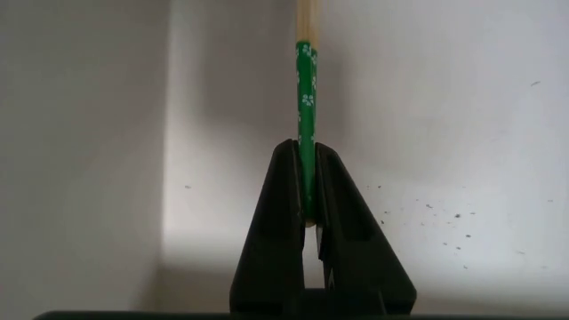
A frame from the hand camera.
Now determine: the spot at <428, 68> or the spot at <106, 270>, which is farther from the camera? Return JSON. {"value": "spot at <428, 68>"}
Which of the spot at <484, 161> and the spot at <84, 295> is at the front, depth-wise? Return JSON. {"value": "spot at <84, 295>"}
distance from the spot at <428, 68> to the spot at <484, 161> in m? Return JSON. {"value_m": 0.073}
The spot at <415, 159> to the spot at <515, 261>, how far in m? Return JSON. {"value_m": 0.103}
